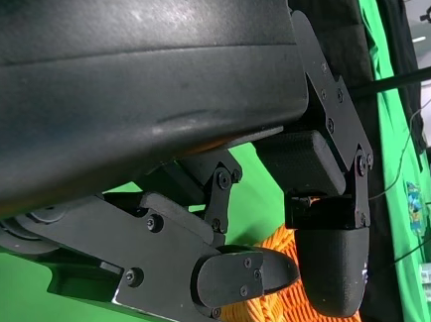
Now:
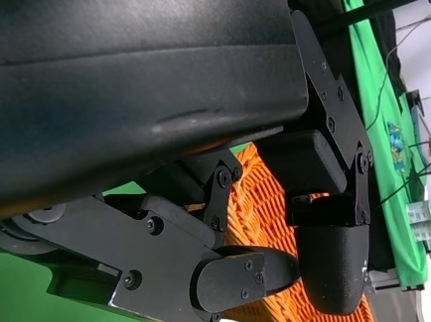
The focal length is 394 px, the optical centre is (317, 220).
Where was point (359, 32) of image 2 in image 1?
[387, 98]
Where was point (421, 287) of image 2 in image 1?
out of view
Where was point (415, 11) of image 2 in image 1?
out of view
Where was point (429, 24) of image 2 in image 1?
out of view
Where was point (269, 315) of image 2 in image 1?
out of view
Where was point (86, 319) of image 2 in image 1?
out of view
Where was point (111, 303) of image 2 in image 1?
on the gripper
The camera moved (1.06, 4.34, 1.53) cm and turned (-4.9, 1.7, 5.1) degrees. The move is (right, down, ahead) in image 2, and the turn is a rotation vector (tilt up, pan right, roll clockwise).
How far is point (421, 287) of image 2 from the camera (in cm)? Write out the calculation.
In image 1: out of view, so can't triangulate
Depth: about 101.0 cm
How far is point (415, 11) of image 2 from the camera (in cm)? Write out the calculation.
In image 1: out of view, so can't triangulate
Depth: about 156.8 cm
